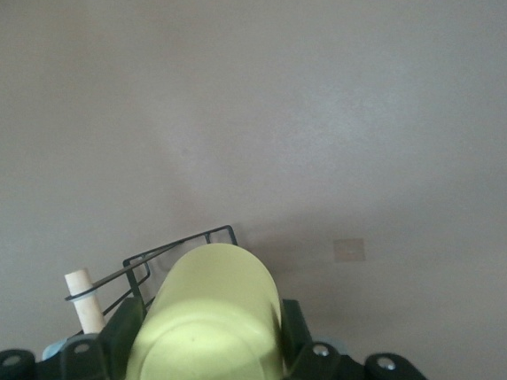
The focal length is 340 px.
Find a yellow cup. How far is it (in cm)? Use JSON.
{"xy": [207, 343], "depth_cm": 12.3}
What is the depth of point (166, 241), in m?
0.387
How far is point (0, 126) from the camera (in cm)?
42.5
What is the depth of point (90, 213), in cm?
40.4
